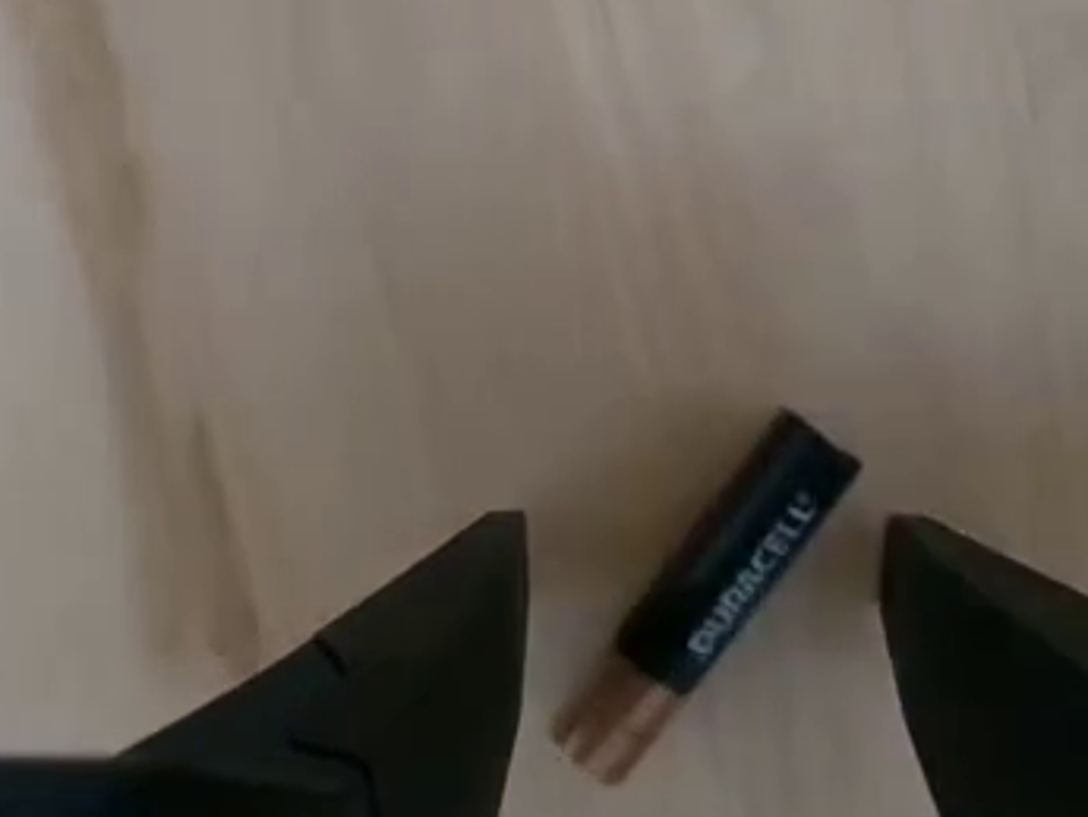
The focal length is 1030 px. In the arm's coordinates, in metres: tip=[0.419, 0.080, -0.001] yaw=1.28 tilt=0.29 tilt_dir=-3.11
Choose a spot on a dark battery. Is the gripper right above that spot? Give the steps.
Dark battery: pixel (714, 597)
Going straight down, the gripper lands at: (718, 551)
Error right in the picture ≈ -0.001 m
Error up in the picture ≈ -0.004 m
Picture right, in the arm's axes = (cos(yaw), sin(yaw)) = (cos(1.28), sin(1.28)) = (0.287, 0.958)
Picture up, in the arm's axes = (-sin(yaw), cos(yaw)) = (-0.958, 0.287)
Move = error right · picture right + error up · picture up = -0.001 · (0.287, 0.958) + (-0.004) · (-0.958, 0.287) = (0.004, -0.002) m
Goal = tip + move = (0.419, 0.080) + (0.004, -0.002) = (0.423, 0.078) m
Distance to move = √(0.004² + (-0.002)²) = 0.004 m
Lined up (within 0.02 m)? 0.004 < 0.02, so yes
